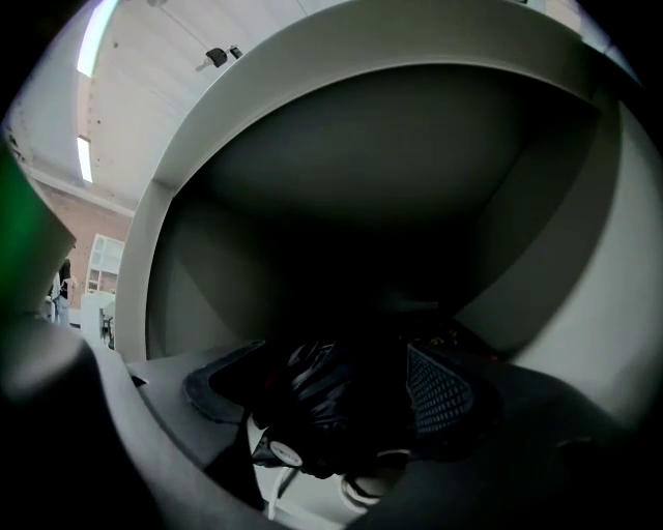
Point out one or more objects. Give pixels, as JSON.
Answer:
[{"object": "black folded umbrella", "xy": [323, 399]}]

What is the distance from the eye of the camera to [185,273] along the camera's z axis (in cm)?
12.6
